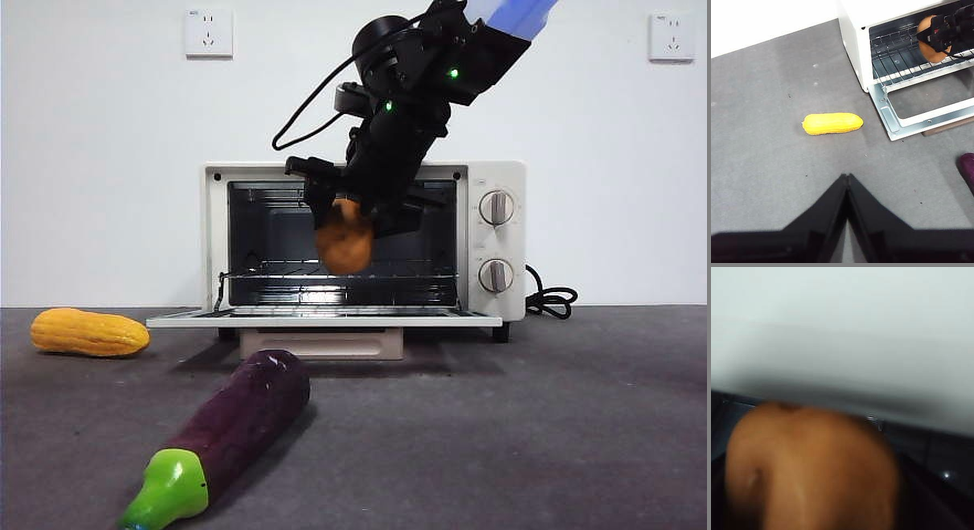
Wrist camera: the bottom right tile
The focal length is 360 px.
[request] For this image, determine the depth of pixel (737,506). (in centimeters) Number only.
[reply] 8.7
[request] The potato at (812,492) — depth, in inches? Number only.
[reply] 3.0
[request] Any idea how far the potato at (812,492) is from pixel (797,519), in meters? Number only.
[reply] 0.006
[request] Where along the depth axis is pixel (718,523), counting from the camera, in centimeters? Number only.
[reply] 9.5
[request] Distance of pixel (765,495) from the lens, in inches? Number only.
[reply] 3.2
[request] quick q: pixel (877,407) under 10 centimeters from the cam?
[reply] Yep
